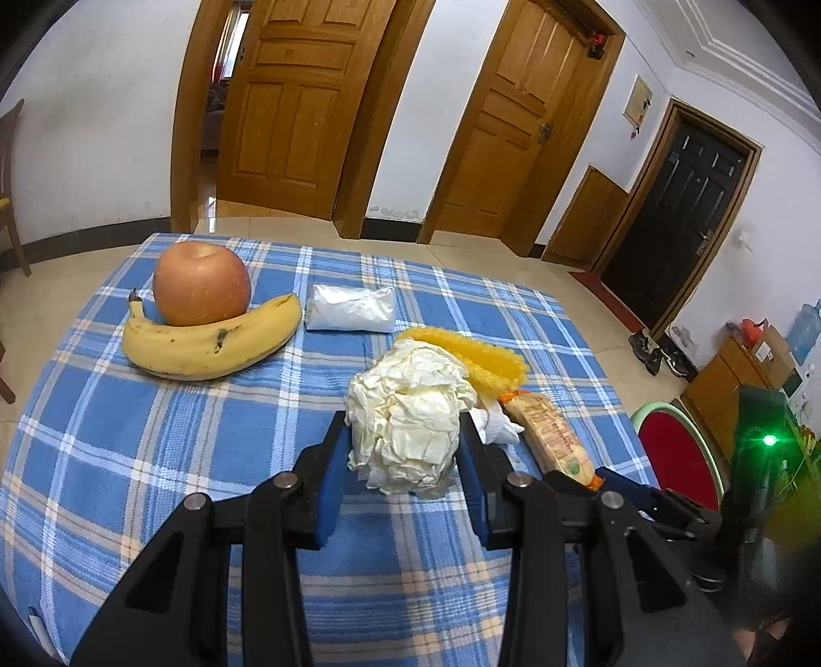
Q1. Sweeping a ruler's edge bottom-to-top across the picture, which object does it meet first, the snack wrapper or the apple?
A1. The snack wrapper.

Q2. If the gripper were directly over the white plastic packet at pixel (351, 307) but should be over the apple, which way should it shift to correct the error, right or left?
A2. Left.

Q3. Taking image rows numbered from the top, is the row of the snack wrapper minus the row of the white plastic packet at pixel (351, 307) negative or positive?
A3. Positive.

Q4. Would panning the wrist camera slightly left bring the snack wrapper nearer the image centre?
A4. No.

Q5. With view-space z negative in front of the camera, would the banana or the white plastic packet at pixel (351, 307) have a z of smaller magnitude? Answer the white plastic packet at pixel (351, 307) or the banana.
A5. The banana.

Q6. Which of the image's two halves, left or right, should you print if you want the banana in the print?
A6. Left.

